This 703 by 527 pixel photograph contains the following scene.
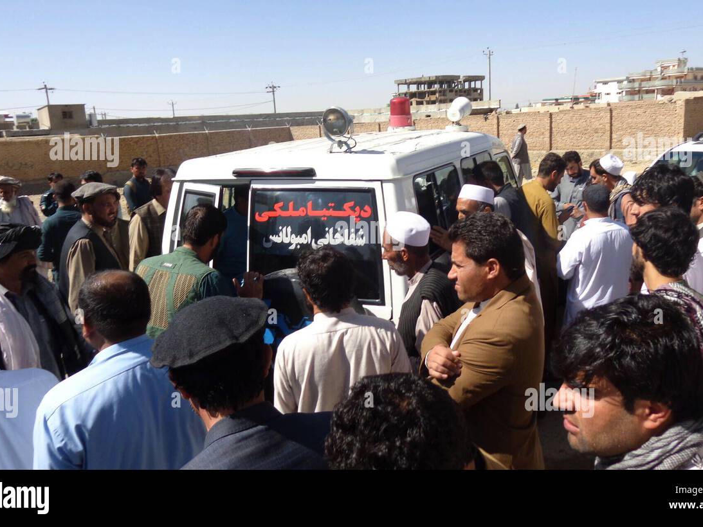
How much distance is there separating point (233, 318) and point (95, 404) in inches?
25.7

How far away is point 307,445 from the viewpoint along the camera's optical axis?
1.59 metres

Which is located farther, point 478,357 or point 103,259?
point 103,259

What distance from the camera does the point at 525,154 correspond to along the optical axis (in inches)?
436

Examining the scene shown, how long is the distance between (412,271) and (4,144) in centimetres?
2645

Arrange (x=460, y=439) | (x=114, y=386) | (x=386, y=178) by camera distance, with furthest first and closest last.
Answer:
(x=386, y=178) > (x=114, y=386) > (x=460, y=439)

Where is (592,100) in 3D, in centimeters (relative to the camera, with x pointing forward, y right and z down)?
(5843, 2523, -1705)

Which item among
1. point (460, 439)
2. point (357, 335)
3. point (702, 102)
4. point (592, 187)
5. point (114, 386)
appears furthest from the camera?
point (702, 102)

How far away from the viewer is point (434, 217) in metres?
3.85

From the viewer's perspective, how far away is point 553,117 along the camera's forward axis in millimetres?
26545

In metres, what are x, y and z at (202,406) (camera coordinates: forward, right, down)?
(1.70, -0.44, 0.43)

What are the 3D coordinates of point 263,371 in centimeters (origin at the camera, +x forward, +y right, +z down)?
(176, -27, 34)

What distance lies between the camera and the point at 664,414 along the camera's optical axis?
4.64ft

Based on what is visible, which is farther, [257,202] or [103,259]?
[103,259]

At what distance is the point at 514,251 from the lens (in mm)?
2342

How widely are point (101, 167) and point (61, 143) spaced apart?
210 cm

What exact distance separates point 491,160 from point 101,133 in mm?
36862

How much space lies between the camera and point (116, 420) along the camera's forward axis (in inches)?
79.7

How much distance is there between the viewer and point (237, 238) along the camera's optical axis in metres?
4.19

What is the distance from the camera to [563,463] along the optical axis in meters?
3.77

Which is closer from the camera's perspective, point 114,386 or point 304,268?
point 114,386

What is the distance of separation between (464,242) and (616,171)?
4.16 meters

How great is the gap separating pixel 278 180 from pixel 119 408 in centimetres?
182
